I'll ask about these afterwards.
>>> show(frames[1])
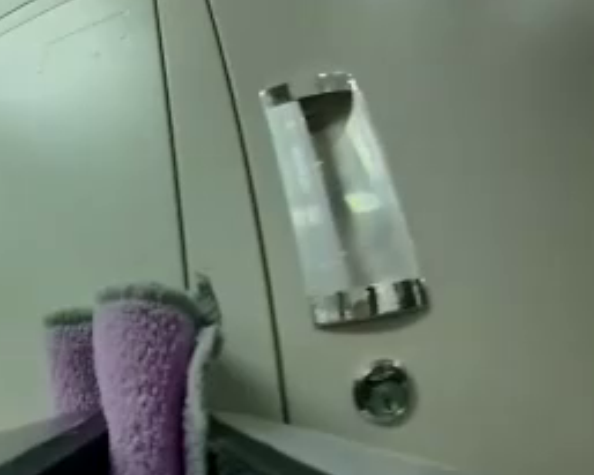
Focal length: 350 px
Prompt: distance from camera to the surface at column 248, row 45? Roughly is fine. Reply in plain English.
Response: Roughly 17 centimeters.

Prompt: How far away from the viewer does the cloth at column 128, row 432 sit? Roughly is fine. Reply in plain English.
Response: Approximately 8 centimeters.

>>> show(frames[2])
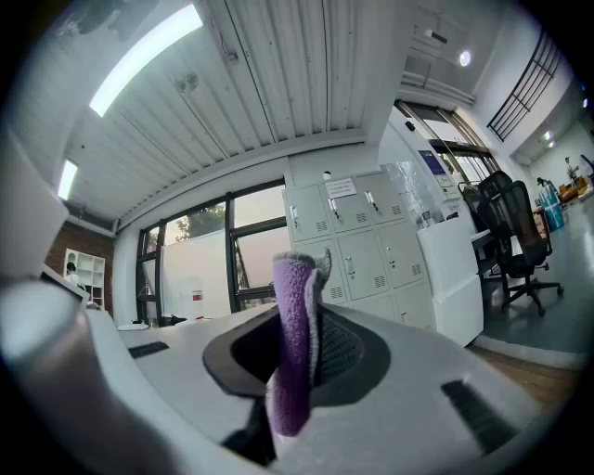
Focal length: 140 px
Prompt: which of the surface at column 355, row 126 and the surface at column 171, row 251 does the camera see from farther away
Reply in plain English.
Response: It would be the surface at column 171, row 251.

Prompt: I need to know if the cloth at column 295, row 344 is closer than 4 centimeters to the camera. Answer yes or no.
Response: no

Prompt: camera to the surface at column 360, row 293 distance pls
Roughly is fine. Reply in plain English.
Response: It's roughly 80 centimeters from the lens.

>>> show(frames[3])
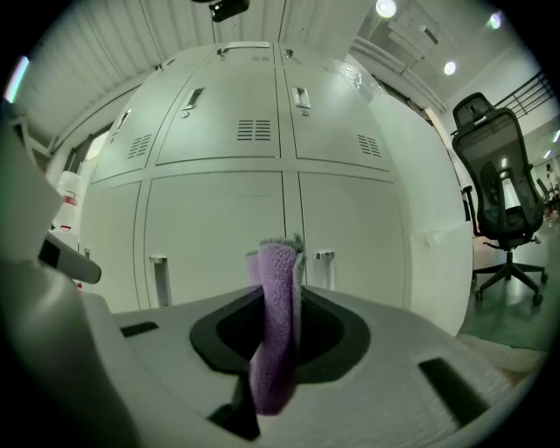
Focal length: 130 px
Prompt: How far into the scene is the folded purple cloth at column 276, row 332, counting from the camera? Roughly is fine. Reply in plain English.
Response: Estimated at 9 centimeters.

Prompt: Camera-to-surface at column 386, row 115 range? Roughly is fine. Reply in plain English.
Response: Somewhere near 29 centimeters.

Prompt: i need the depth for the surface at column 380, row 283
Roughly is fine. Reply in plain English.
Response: 23 centimeters from the camera.

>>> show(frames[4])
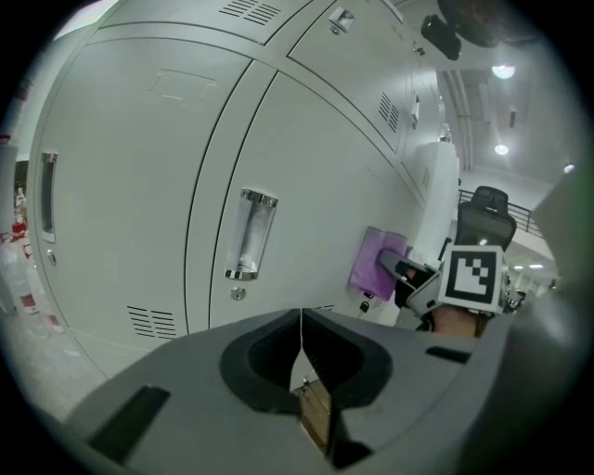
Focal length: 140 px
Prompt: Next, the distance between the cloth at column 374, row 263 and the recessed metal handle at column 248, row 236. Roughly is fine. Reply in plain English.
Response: Close to 22 centimeters.

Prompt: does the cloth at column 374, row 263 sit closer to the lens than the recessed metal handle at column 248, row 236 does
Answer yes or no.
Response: no

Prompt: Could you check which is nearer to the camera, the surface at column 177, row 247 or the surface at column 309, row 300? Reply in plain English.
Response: The surface at column 177, row 247, by the look of it.

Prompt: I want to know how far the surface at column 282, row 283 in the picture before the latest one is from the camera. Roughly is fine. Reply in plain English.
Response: The depth is 9 centimeters.

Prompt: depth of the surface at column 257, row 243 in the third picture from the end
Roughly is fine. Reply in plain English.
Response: About 186 centimeters.

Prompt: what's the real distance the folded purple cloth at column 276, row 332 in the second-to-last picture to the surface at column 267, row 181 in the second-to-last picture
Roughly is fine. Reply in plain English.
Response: Straight line: 21 centimeters.

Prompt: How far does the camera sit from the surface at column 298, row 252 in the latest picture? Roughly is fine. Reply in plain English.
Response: Roughly 19 centimeters.

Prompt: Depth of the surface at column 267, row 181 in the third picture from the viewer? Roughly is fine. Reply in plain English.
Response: Maybe 23 centimeters.

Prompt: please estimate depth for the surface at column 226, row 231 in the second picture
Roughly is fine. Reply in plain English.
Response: Close to 182 centimeters.

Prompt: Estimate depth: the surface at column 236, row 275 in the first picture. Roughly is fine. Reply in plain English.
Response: The depth is 13 centimeters.

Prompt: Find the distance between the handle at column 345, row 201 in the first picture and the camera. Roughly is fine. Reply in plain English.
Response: Depth: 14 centimeters.

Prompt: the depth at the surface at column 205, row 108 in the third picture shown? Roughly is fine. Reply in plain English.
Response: 24 centimeters, roughly.

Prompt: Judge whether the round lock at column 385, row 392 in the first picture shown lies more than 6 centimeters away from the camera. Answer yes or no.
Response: yes

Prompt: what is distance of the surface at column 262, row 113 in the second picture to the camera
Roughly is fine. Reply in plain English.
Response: Estimated at 128 centimeters.

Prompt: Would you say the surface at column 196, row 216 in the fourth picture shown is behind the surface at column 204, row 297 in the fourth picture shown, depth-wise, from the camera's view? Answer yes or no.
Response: no

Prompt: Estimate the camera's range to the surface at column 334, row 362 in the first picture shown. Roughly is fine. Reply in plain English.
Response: Estimated at 13 centimeters.

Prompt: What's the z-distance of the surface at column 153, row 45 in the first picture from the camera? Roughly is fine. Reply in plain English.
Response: Looks like 17 centimeters.

